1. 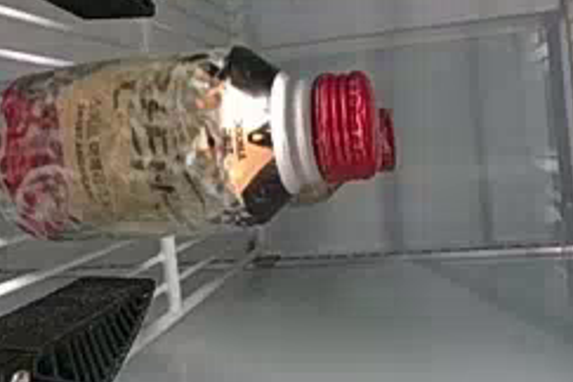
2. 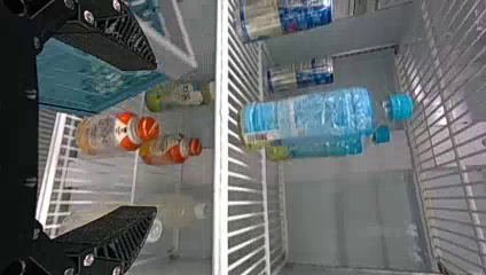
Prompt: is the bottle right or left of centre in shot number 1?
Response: left

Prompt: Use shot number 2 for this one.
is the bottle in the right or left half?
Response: left

